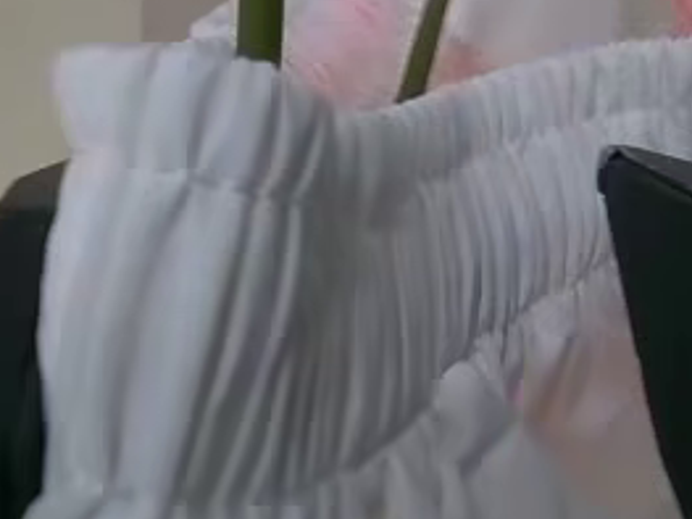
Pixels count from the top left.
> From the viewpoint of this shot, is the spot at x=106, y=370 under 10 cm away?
Yes
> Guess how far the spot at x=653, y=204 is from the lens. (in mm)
92 mm
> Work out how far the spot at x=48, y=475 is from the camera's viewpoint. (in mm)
62 mm
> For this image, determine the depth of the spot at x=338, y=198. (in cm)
7.6 cm
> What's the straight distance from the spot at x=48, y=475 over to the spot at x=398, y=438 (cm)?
3.2 cm
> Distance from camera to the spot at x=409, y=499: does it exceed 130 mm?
No
